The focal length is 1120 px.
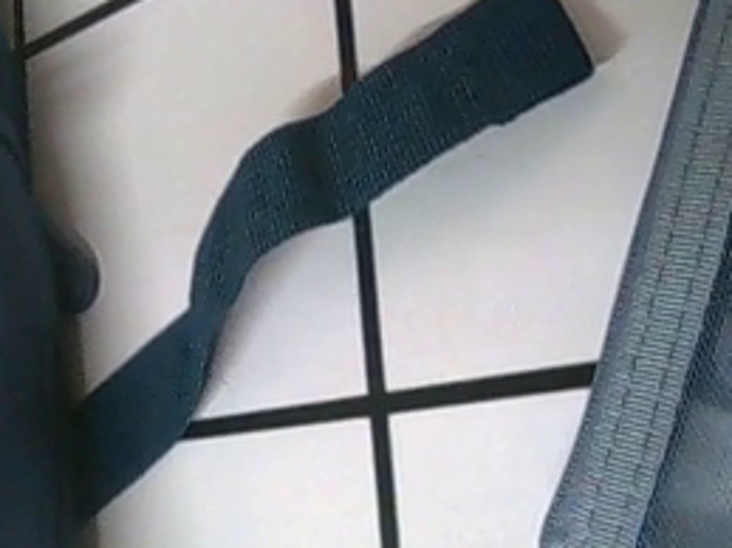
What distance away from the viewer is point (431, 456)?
194mm

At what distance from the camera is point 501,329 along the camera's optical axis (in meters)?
0.189

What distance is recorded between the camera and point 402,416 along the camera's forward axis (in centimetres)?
19.8

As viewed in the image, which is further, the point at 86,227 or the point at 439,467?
the point at 86,227

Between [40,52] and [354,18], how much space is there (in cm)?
9.7

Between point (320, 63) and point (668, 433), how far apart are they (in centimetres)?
10.0

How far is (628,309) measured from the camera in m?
0.167

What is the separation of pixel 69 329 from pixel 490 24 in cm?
12.2

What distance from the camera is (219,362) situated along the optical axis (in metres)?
0.225

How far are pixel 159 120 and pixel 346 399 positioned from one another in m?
0.080

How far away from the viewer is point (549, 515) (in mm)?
169

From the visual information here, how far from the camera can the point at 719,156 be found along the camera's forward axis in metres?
0.164

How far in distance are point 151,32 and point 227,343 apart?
0.074 metres

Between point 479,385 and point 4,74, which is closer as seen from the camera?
point 479,385

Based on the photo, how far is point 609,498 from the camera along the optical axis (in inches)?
6.37

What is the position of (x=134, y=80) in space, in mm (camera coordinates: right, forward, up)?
(-52, 250, 43)

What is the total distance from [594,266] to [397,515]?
0.182ft

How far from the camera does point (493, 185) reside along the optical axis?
0.193 m

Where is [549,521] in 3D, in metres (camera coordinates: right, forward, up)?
(0.027, 0.168, -0.037)

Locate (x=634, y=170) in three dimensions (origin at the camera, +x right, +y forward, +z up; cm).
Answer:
(4.1, 17.9, 1.6)

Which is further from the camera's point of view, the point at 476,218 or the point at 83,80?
the point at 83,80
